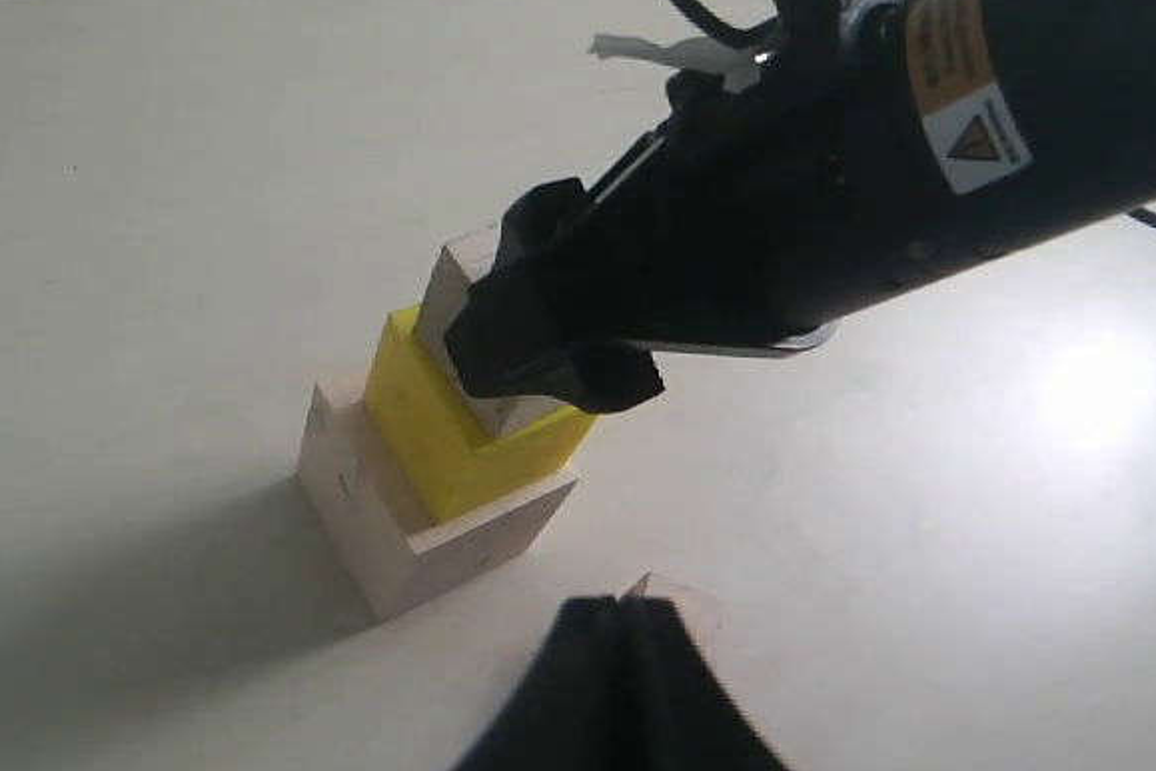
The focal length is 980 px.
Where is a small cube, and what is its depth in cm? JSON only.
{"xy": [406, 558], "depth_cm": 37.0}
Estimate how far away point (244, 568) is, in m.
0.415
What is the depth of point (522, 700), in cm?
9.0
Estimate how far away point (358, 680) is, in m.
0.408
